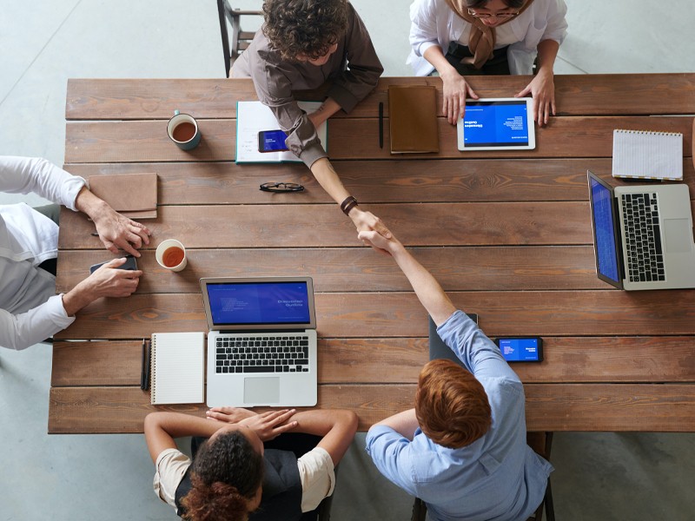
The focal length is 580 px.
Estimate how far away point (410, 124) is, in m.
2.027
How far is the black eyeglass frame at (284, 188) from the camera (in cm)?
198.4
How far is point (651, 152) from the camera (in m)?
1.985
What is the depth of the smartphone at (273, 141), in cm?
201.0
